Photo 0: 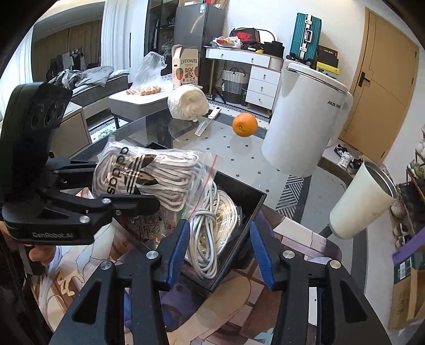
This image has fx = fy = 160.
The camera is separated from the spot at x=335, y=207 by 24cm.
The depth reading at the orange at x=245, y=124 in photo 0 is 38cm.
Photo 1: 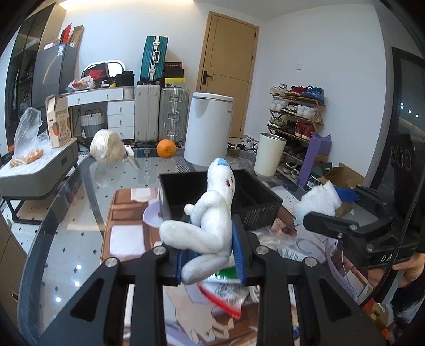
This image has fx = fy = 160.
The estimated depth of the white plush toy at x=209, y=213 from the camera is 11cm.
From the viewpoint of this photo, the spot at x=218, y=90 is 233cm away.
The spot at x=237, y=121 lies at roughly 271cm from the camera.
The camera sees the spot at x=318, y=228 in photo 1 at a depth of 12cm.
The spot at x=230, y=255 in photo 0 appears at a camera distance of 12cm.
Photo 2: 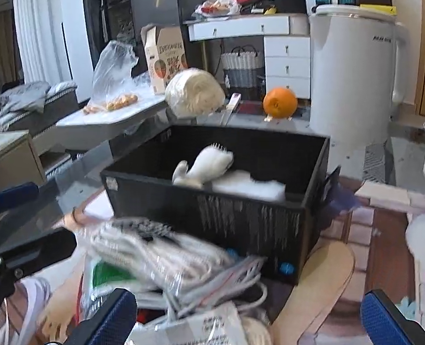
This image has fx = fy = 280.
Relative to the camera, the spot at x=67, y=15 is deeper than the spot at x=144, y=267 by 243cm.
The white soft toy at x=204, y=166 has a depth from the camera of 28cm.
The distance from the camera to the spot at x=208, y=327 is 13cm.
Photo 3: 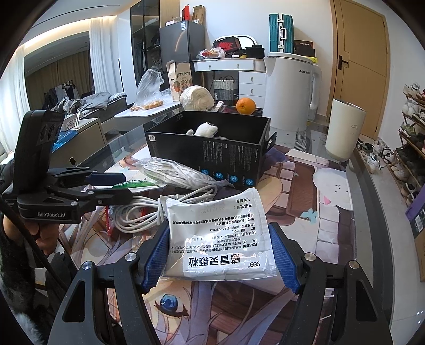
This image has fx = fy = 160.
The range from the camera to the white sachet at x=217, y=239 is 11cm.
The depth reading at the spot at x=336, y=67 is 132cm.
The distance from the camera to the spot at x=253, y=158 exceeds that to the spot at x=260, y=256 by 9cm.
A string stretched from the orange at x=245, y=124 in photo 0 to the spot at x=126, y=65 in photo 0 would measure 353cm.
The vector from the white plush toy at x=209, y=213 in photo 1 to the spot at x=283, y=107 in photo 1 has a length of 188cm.
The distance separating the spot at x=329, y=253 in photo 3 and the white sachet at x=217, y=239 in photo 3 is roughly 14cm.
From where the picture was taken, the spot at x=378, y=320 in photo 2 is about 8cm away.
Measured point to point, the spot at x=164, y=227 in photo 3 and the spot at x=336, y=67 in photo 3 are 256cm apart.
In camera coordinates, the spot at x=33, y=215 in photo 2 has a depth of 34cm.
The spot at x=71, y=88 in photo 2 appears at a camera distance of 180cm.
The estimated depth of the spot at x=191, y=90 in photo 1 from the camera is 219cm.
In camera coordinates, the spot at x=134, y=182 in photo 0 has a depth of 13cm.
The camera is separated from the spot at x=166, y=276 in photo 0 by 7cm.
